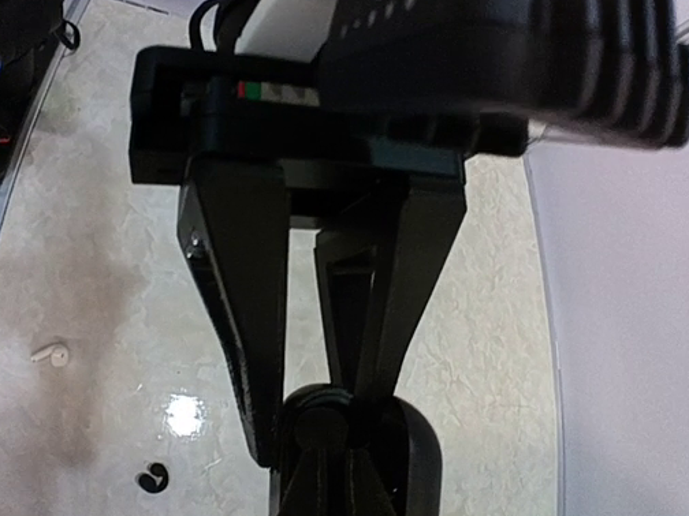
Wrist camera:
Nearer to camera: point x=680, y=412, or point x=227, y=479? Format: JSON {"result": "point x=227, y=479"}
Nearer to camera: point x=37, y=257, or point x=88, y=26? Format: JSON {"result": "point x=37, y=257"}
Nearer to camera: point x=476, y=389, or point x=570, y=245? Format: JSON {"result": "point x=476, y=389"}
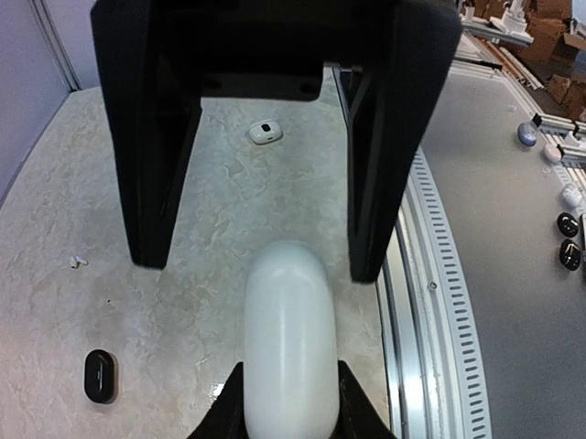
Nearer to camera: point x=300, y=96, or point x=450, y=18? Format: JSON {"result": "point x=450, y=18"}
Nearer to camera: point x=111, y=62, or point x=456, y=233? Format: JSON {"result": "point x=111, y=62"}
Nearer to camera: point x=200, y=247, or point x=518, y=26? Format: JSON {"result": "point x=200, y=247"}
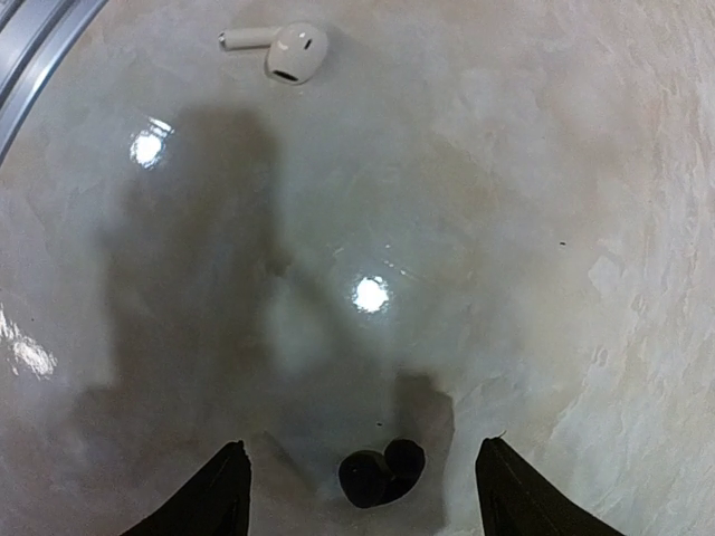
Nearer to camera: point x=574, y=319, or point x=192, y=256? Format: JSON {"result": "point x=192, y=256"}
